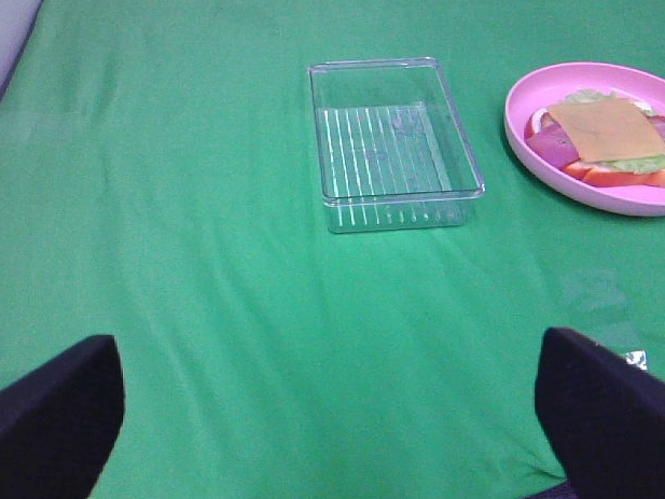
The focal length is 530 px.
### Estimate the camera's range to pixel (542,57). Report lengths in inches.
24.9 in.

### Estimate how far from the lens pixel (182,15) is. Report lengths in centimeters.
67.8 cm.

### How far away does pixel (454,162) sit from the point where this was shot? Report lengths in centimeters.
49.2 cm.

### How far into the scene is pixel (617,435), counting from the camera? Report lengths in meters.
0.094 m.

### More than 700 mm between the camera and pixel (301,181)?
No.

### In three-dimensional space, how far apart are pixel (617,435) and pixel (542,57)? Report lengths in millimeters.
632 mm.

